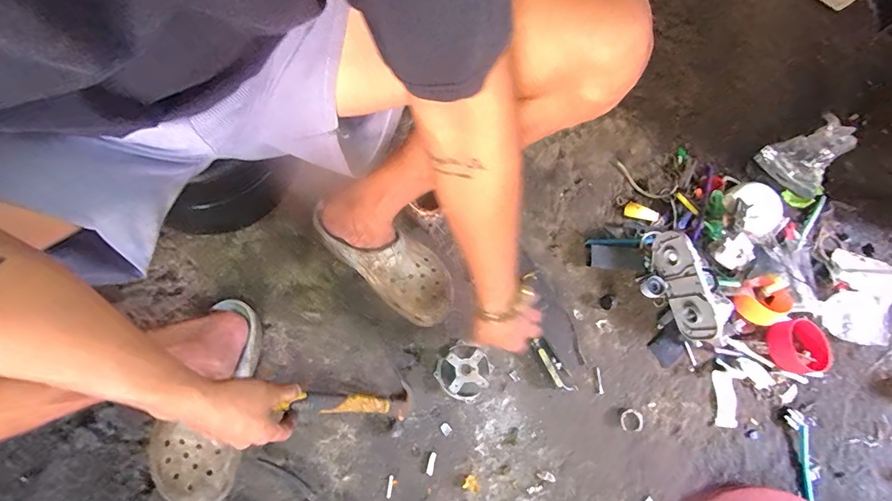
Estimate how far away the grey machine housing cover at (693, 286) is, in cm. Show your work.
Opposite edges: (655, 236), (720, 336)
True size ~ 20.5 cm
Size in pixels = sqrt((720 - 655)**2 + (336 - 236)**2) = 119 px
Focal length ~ 420 px
Distance = focal length * true size / size in pixels = 420 * 20.5 / 119 = 72.4 cm
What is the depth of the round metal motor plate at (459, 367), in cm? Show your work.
Opposite edges: (443, 392), (484, 351)
True size ~ 9.2 cm
Size in pixels = sqrt((484 - 443)**2 + (392 - 351)**2) = 58 px
Distance = focal length * true size / size in pixels = 420 * 9.2 / 58 = 66.6 cm
